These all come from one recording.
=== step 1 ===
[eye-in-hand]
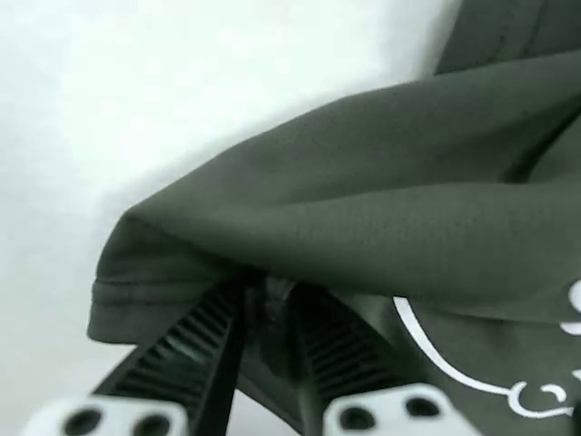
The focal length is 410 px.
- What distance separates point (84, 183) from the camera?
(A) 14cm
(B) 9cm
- A
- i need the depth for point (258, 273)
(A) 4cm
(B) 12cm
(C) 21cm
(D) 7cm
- B
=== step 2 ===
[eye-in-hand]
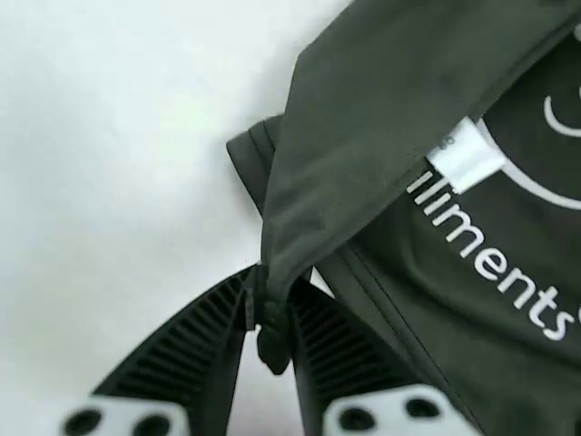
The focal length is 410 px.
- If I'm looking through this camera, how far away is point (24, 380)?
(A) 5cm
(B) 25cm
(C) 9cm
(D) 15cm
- B
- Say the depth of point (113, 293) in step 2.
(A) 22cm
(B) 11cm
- A
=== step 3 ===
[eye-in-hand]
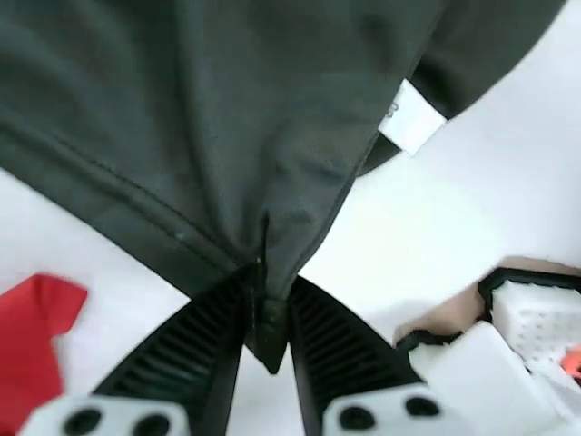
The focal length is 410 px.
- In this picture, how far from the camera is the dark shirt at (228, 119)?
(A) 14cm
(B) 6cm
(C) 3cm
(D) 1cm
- A
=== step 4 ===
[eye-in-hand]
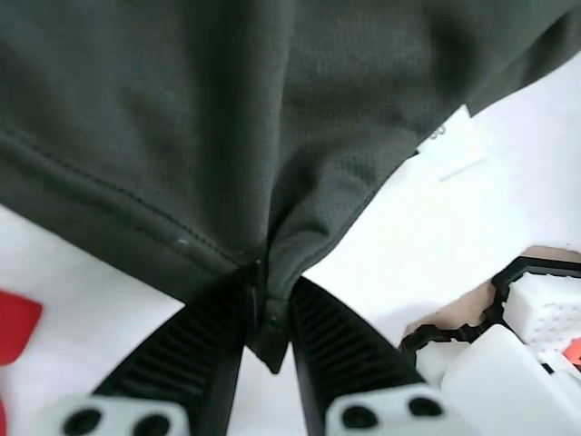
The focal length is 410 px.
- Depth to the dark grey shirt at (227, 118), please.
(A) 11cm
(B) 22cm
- A
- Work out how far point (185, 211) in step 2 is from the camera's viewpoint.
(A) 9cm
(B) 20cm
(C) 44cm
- B
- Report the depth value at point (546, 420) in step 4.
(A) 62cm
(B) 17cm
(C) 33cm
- B
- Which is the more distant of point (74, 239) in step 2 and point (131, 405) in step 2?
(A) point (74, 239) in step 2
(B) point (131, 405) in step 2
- A
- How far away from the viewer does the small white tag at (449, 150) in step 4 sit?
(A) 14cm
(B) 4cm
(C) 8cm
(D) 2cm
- A
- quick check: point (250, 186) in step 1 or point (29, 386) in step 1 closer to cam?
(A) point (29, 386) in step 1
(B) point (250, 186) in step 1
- B
